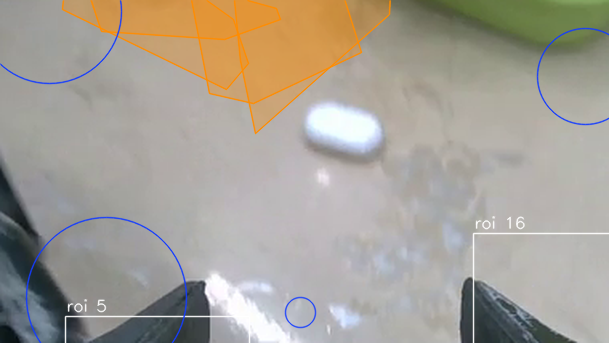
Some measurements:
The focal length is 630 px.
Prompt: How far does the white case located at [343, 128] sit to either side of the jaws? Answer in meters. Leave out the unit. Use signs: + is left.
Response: -0.004

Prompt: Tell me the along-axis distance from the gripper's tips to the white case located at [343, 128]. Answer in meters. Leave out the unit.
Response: 0.301

